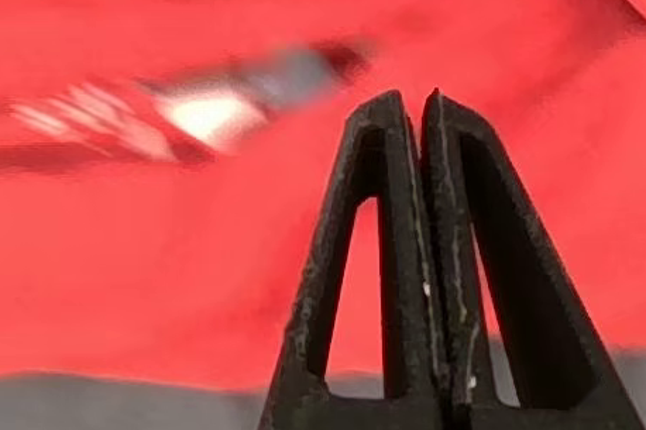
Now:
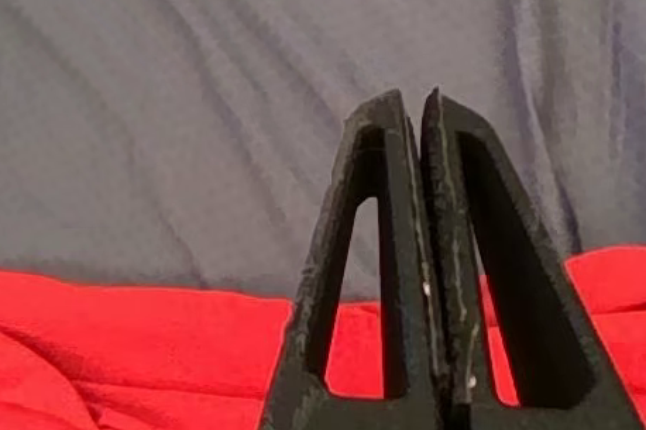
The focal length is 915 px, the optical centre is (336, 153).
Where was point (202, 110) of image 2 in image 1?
out of view
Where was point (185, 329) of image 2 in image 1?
out of view
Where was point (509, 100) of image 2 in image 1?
out of view
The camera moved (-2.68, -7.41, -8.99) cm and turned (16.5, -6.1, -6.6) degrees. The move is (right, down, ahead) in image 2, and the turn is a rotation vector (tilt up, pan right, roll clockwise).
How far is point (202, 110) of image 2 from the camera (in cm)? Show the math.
Same point in image 1: out of view, so can't triangulate
Depth by eye: about 44.1 cm
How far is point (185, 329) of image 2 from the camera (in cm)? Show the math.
Same point in image 1: out of view, so can't triangulate
Depth by eye: about 40.8 cm
